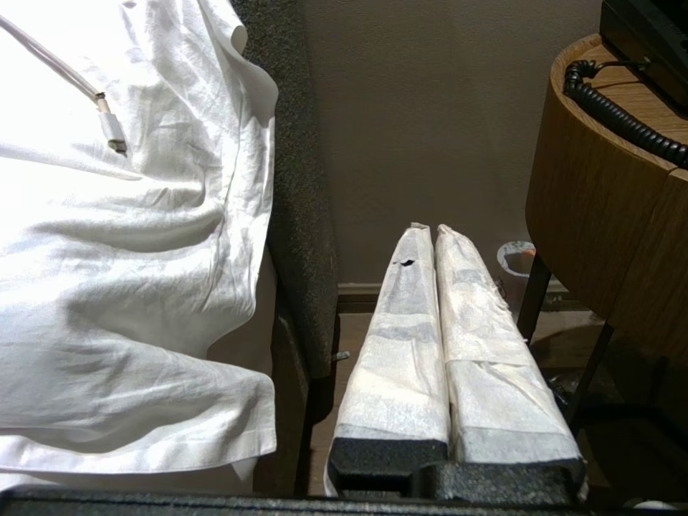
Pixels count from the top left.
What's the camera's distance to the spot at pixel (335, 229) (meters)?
Estimated at 0.878 m.

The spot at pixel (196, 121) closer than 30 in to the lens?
Yes

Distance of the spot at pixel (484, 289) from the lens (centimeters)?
It's 10.2 cm away.

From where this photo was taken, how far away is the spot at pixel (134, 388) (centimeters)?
I'd say 24.4 cm.

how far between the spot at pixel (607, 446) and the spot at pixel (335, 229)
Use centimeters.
Just about 61.0 cm.

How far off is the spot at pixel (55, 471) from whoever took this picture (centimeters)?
The spot at pixel (55, 471) sits about 22.8 cm away.

